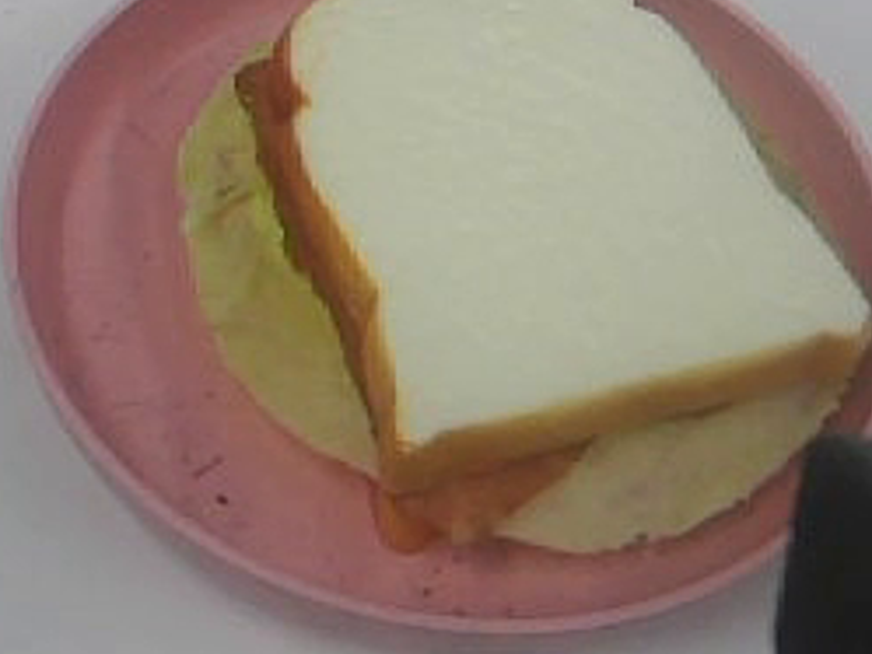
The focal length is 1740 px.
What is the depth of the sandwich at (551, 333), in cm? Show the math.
True size ≈ 14.5 cm
Endpoints: (312, 5), (691, 525)
Size in the image = √((691 - 312)² + (525 - 5)²) = 643 px
Depth = focal length × true size / size in the image = 1740 × 14.5 / 643 = 39.2 cm
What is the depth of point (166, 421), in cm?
39.4
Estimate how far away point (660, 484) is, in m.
0.370
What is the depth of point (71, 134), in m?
0.436
